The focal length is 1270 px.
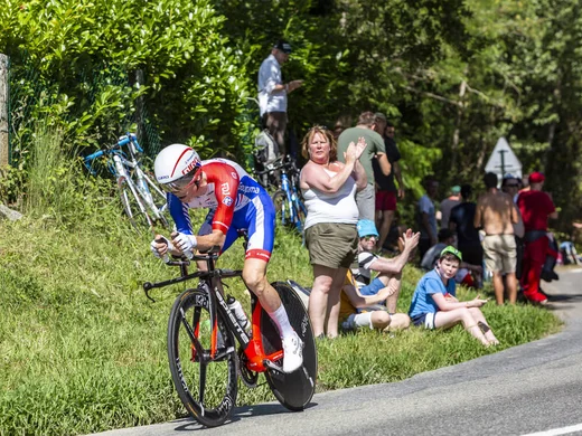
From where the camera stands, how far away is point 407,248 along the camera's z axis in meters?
12.4

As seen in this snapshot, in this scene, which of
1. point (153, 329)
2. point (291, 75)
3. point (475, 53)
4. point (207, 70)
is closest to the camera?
point (153, 329)

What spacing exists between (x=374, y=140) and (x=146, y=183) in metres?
2.72

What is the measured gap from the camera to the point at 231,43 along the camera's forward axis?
61.5 feet

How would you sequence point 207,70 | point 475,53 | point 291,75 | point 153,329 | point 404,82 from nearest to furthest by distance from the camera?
point 153,329 < point 207,70 < point 291,75 < point 475,53 < point 404,82

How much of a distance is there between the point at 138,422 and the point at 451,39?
16.0 m

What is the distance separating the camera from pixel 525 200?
18362 mm

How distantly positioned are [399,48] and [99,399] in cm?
1598

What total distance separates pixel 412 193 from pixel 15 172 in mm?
18873

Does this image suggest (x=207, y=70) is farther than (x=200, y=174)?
Yes

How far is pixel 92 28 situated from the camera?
14777 mm

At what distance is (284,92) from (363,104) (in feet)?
18.4

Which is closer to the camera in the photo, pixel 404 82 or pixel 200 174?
pixel 200 174

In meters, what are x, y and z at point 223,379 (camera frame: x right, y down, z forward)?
(-0.43, 1.03, 8.10)

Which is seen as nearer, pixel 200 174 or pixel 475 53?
pixel 200 174

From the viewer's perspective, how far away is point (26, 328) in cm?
1067

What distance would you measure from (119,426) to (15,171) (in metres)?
6.11

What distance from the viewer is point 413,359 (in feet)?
35.4

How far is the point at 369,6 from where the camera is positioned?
73.3 ft

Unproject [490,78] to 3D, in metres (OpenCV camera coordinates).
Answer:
(6.82, -4.76, 43.47)

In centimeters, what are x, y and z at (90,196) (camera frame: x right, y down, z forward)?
(-222, -24, 1404)

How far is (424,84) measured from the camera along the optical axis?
3489 centimetres

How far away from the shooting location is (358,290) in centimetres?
1282
